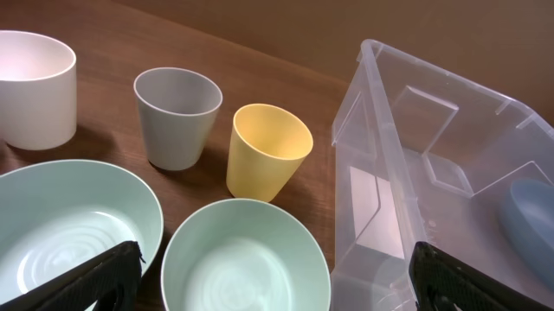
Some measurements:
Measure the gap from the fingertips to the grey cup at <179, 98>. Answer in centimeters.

approx. 24.2cm

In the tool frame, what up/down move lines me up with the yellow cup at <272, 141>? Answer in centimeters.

down by 4.6cm

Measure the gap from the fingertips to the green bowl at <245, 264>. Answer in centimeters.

approx. 16.1cm

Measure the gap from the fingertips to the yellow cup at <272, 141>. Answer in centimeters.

approx. 21.2cm

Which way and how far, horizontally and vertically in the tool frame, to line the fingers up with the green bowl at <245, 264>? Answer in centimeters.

left by 2.7cm, then down by 11.9cm

